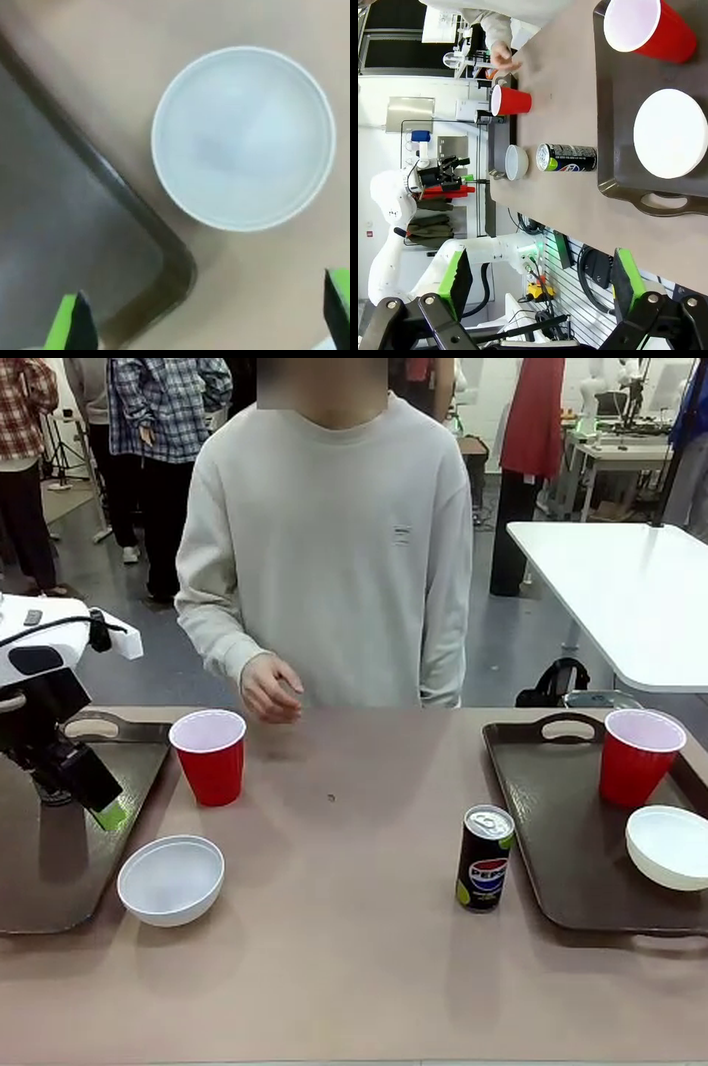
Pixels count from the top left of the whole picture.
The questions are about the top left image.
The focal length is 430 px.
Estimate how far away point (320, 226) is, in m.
0.31
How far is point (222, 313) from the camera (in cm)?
31.5
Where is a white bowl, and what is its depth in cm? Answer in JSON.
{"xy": [243, 137], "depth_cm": 29.6}
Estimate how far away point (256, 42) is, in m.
0.30
